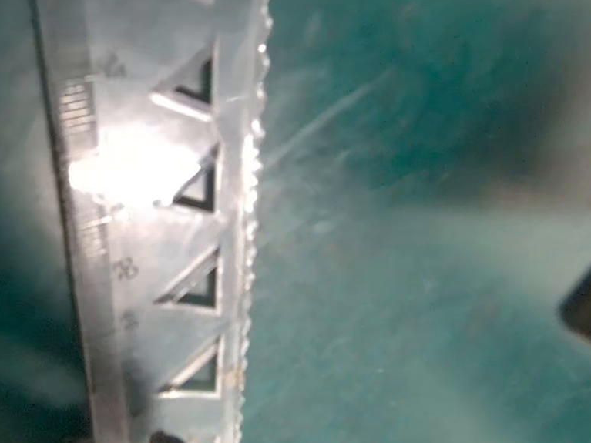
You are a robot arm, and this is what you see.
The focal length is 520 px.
Prompt: How much farther from the camera is the surface at (553, 410) than the surface at (285, 74) (cm)? Just the number.
Response: 14.7

Prompt: Tell me the distance from the camera to the surface at (565, 40). Answer in cm. Just the number.
Response: 11.7

Prompt: What's the depth of the surface at (536, 396) in this frame (cm)? Just the number.
Response: 20.9

